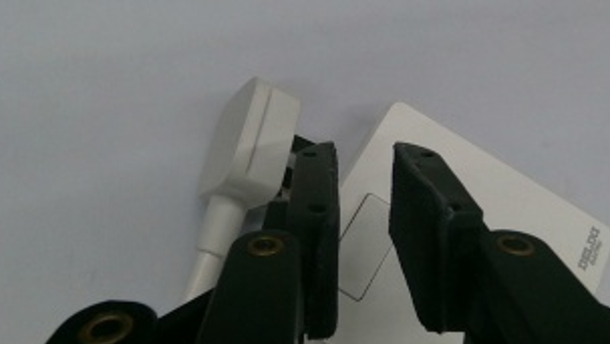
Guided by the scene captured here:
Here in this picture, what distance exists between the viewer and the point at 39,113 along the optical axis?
0.158m

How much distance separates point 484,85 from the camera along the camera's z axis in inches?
6.94

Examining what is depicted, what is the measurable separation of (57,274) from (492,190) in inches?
5.53

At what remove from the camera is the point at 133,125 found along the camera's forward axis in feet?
0.523

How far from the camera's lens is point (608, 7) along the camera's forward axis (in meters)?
0.195

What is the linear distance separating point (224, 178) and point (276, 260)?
5.6 centimetres

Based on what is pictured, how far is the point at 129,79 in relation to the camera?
16.5 cm

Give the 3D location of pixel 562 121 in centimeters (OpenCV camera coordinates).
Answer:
(10.7, -2.1, 17.4)

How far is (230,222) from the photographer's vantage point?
0.129 m

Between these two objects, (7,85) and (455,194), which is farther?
(7,85)

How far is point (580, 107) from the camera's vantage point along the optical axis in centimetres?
17.7

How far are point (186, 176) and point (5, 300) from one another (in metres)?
0.065

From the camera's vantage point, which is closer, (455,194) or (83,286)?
(455,194)

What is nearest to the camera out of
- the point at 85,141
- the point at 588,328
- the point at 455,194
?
the point at 588,328

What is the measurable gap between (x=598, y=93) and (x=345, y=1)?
11.6 cm

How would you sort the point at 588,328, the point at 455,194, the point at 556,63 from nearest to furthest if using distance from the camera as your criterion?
the point at 588,328, the point at 455,194, the point at 556,63

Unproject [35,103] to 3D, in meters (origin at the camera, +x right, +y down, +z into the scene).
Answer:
(-0.094, -0.024, 0.159)

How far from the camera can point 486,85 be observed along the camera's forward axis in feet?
0.579

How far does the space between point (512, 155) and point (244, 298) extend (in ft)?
0.461

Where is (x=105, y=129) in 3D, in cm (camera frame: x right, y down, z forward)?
(-7.0, -1.5, 15.8)

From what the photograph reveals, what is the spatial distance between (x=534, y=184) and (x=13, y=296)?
0.552 ft

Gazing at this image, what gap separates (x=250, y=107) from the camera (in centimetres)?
12.6
